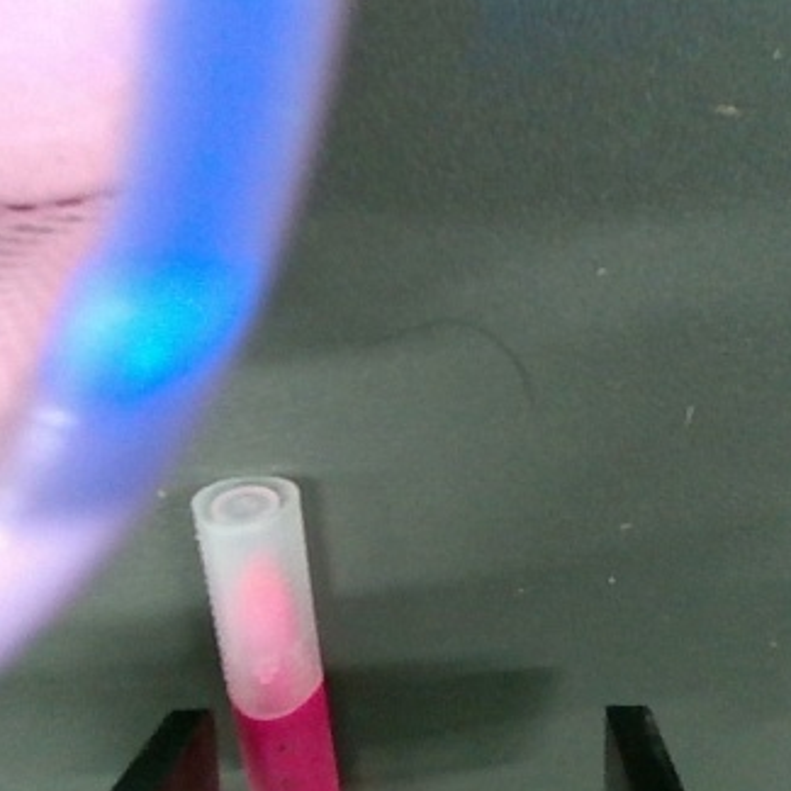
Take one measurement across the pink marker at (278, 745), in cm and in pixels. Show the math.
Physical span: about 1.5 cm
Edge pixels: (241, 751), (333, 738)
Apparent span = sqrt((333 - 241)^2 + (751 - 738)^2) = 93 px
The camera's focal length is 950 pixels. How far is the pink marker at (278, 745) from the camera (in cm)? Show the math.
Distance = focal length * physical span / apparent span = 950 * 1.5 / 93 = 15.3 cm
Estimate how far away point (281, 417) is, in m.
0.137
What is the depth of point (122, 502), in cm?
14.0
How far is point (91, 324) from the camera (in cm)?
12.4
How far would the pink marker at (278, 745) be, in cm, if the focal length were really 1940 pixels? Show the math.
Distance = focal length * physical span / apparent span = 1940 * 1.5 / 93 = 31.3 cm
